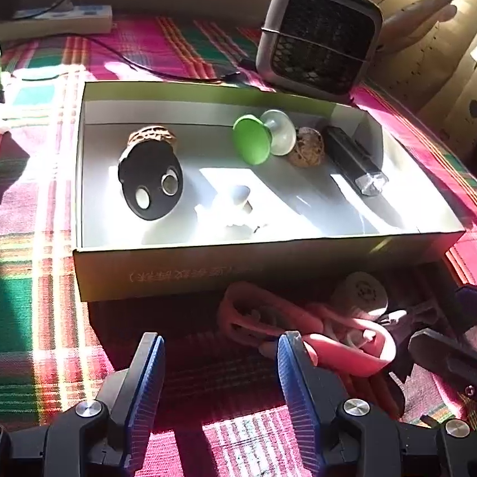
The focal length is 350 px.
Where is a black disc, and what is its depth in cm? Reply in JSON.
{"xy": [150, 188], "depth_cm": 16.9}
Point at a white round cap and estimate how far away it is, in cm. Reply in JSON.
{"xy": [362, 292], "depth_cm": 16.2}
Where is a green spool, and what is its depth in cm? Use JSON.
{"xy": [257, 137], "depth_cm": 21.6}
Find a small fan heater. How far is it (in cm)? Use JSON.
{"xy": [317, 33], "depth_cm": 28.7}
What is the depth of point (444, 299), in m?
0.201
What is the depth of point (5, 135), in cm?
20.1
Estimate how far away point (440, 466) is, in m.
0.056
